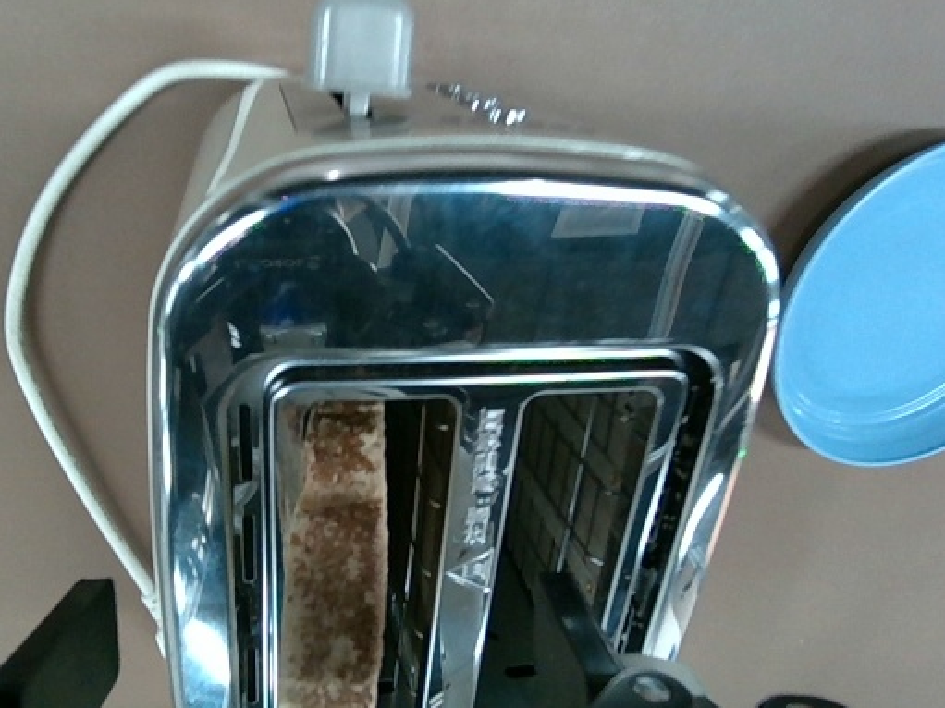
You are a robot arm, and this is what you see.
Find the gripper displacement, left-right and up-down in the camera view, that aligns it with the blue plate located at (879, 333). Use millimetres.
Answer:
301 right and 34 up
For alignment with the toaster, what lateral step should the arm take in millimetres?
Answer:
31 right
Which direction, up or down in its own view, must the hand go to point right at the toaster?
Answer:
up
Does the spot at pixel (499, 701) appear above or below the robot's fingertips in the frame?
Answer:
below
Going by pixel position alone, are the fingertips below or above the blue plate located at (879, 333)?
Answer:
below
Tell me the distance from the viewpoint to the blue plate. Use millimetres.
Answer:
410
